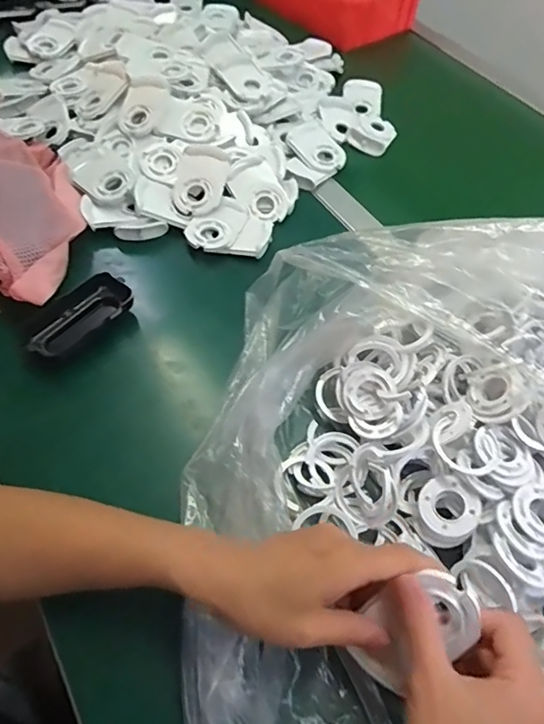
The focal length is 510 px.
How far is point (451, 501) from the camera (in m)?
0.38
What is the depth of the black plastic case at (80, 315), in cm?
49.6
